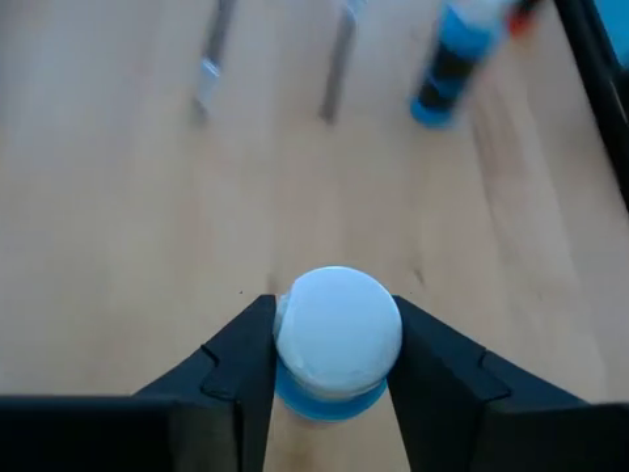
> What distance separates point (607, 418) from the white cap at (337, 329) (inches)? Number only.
2.1
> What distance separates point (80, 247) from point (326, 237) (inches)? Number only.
5.9
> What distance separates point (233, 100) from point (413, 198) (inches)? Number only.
5.7
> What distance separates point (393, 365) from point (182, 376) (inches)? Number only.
1.8
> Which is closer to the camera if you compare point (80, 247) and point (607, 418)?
point (607, 418)
